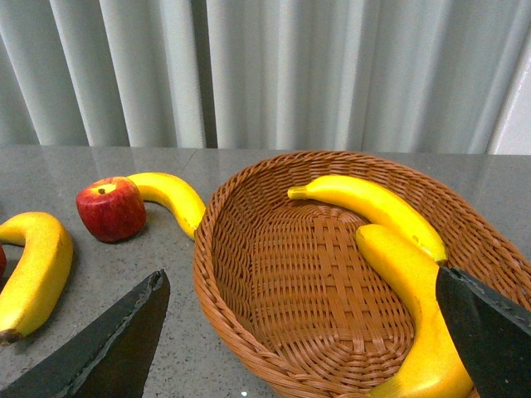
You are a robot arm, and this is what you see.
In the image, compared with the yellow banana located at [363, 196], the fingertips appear lower.
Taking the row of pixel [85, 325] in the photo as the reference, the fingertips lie above it.
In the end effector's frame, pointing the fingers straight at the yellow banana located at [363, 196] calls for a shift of 0.104 metres to the right and 0.115 metres down.
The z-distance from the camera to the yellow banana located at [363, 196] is 0.381 metres.
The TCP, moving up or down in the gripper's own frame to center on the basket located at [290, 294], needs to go 0.147 metres down.
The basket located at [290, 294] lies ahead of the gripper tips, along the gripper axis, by 0.137 metres.
